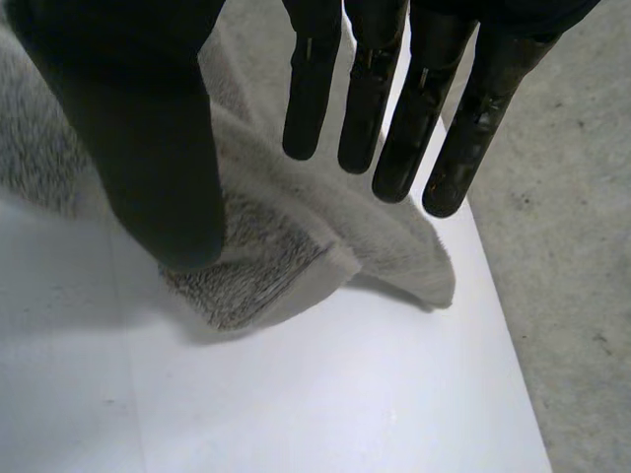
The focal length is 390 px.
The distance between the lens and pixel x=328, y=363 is 0.252 metres.
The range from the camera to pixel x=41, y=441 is 0.132 metres.
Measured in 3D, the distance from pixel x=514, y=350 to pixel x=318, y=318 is 0.433 metres.
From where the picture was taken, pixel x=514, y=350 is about 0.561 metres away.
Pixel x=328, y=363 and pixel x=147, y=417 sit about 0.122 metres from each other.
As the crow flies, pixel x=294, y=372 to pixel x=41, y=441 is 0.127 metres.
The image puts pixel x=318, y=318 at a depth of 0.260 metres.
